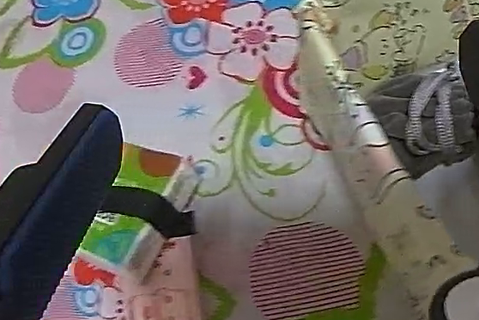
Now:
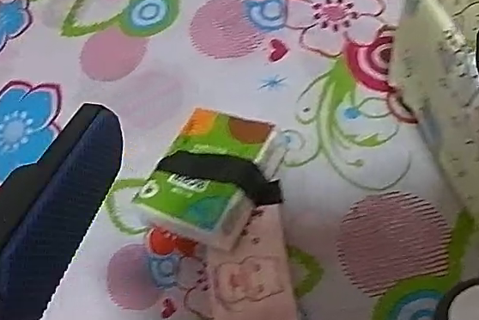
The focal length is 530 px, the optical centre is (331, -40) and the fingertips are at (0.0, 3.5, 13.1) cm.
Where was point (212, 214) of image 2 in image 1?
[121, 248]
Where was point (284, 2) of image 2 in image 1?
[205, 27]
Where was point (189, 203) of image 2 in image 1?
[100, 237]
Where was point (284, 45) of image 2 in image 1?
[203, 71]
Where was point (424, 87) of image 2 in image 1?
[325, 118]
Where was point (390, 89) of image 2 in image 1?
[303, 116]
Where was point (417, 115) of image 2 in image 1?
[329, 143]
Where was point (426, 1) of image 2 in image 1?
[311, 33]
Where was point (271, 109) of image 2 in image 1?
[186, 139]
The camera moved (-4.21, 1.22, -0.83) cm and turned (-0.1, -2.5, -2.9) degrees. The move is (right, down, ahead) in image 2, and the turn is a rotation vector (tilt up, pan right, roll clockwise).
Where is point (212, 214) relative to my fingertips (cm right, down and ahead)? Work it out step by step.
Match in image 1: (121, 248)
Lens distortion: too large to triangulate
Depth ≈ 22.4 cm
Right of the camera ≈ -5.6 cm
Down from the camera ≈ 11.9 cm
Offset = (right, down, depth) - fingertips = (-5.6, 11.9, 22.4) - (0.0, 3.5, 13.1) = (-5.6, 8.4, 9.3) cm
If I closed now, would that point be between the fingertips? no
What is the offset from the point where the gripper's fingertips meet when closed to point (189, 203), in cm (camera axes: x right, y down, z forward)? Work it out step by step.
Match in image 1: (100, 237)
Lens distortion: too large to triangulate
Depth ≈ 23.2 cm
Right of the camera ≈ -6.9 cm
Down from the camera ≈ 11.8 cm
Offset = (right, down, depth) - fingertips = (-6.9, 11.8, 23.2) - (0.0, 3.5, 13.1) = (-6.9, 8.3, 10.1) cm
If I closed now, would that point be between the fingertips? no
